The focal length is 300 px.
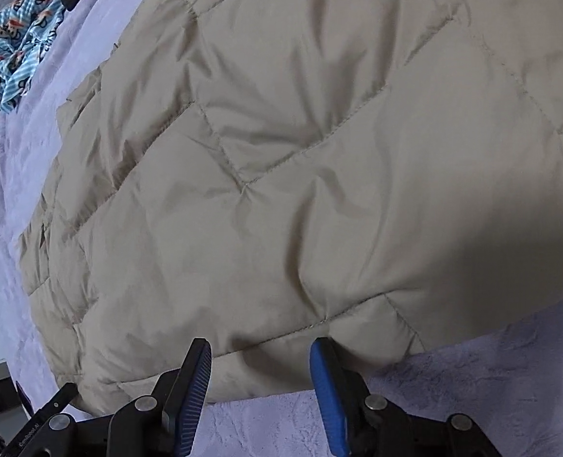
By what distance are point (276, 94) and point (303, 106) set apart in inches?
0.50

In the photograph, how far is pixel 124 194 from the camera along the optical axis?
160 millimetres

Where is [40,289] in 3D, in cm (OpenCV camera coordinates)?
(-27.5, 6.0, 25.2)

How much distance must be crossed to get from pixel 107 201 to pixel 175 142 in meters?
0.07

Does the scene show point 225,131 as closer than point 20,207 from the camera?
Yes

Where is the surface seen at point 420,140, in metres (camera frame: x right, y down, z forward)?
(0.042, -0.027, 0.081)

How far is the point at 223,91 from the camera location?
0.12 m

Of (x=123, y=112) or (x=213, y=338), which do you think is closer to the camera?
(x=213, y=338)

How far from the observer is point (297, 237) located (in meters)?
0.11

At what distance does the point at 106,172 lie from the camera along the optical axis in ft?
0.55

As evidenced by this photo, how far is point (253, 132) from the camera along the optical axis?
0.395ft

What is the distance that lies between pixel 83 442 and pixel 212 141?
0.13m

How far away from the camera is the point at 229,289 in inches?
4.75

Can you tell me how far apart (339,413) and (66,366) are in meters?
0.34

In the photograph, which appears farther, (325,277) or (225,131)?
(225,131)

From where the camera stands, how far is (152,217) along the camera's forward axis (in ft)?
0.48

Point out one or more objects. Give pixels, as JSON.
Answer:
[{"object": "blue patterned cloth", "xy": [20, 47]}]

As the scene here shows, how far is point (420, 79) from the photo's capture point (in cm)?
8.3
